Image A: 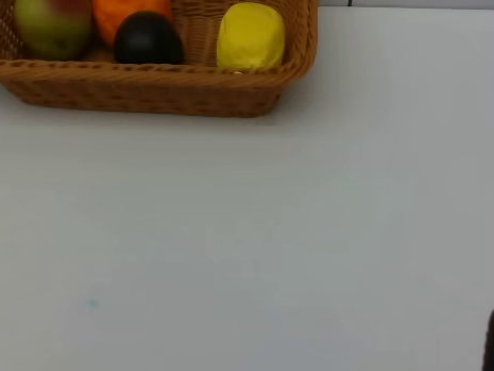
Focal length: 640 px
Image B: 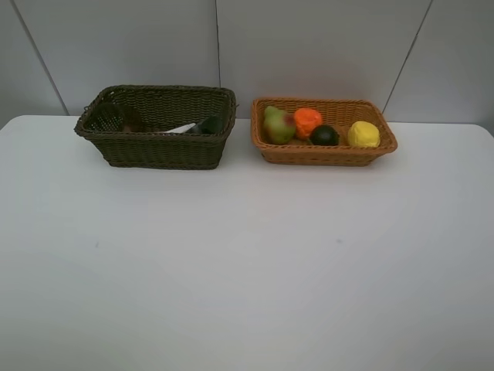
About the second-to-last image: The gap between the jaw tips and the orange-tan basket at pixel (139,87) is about 16 in.
